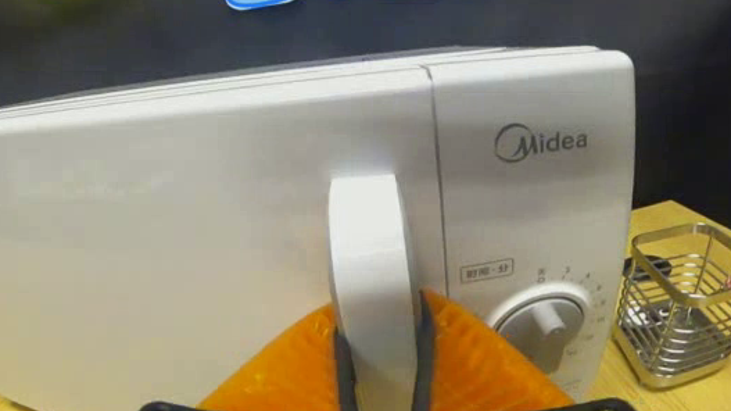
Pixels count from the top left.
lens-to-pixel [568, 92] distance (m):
0.125
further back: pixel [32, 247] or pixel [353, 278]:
pixel [32, 247]
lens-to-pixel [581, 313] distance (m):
0.152
